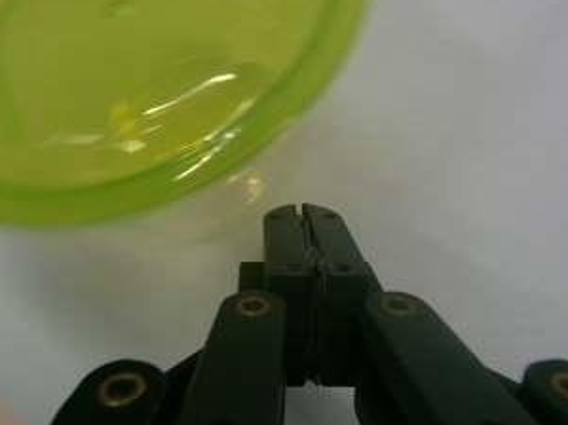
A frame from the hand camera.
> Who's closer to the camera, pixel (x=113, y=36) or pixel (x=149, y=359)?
pixel (x=149, y=359)
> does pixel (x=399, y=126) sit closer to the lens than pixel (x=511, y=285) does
no
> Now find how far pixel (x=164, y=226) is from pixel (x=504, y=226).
106 mm
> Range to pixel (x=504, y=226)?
126 mm
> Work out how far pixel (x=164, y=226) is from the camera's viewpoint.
137 mm
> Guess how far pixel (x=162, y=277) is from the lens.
132 mm
